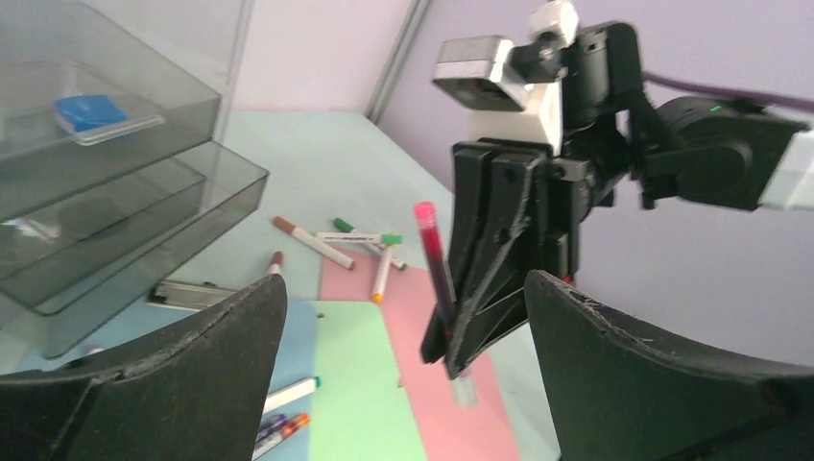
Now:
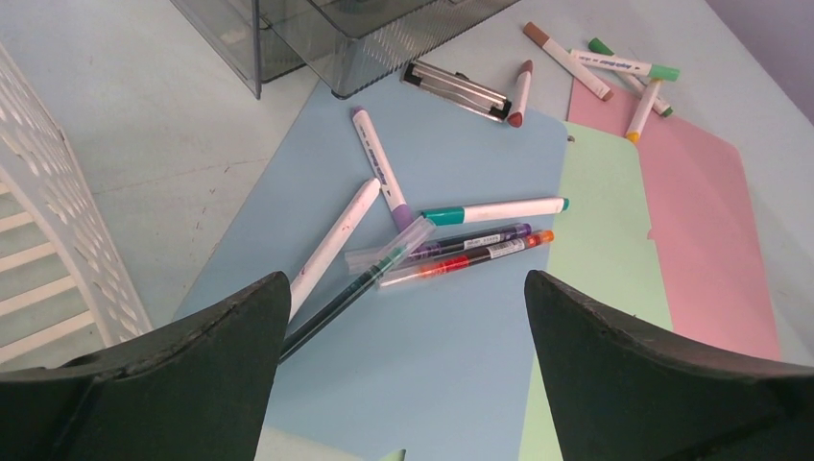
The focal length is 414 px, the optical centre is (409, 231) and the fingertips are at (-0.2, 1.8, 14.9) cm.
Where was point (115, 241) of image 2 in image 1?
out of view
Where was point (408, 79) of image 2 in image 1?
[153, 300]
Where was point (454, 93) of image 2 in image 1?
[201, 304]
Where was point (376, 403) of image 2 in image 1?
out of view
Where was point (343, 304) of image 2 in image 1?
out of view
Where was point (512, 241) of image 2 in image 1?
[268, 437]
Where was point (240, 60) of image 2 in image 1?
out of view
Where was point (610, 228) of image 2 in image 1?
[364, 389]
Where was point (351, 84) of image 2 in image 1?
[66, 341]
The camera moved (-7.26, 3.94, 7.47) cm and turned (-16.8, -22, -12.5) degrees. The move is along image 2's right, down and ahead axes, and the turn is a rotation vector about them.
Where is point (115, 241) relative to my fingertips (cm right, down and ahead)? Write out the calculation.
Match in image 1: out of view, so can't triangulate
Depth ≈ 24.0 cm
Right of the camera ≈ -17.2 cm
Down from the camera ≈ 0.6 cm
From the fingertips = (right, down, depth) - fingertips = (-17.2, 0.6, 24.0) - (-0.2, 1.8, 14.9) = (-17.0, -1.2, 9.1) cm
Between the fingers? no
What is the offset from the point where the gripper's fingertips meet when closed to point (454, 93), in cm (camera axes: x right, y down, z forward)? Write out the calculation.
Match in image 1: (201, 304)
Lens distortion: small
With the camera's turn undone = (201, 304) rotated by (16.8, 22, 12.5) degrees = (378, 154)
Parallax in x = 378 - 454 = -76 px
Pixels from centre = 378 - 409 = -31 px
Depth = (focal length * move right - pixels from centre * move ahead) / parallax = (414 * (-7.26) - (-31) * 7.47) / (-76) = (-3005.64 - (-231.57)) / (-76) = -2774.07 / (-76) = 36.5 cm
Right of the camera = (x - centre x) * depth / focal length = (454 - 409) * 36.5 / 414 = 4.0 cm
Down from the camera = (y - centre y) * depth / focal length = (93 - 231) * 36.5 / 414 = -12.2 cm
From the fingertips = (right, down, depth) - fingertips = (4.0, -12.2, 36.5) - (-0.2, 1.8, 14.9) = (4.2, -14.0, 21.6) cm
Between the fingers? no
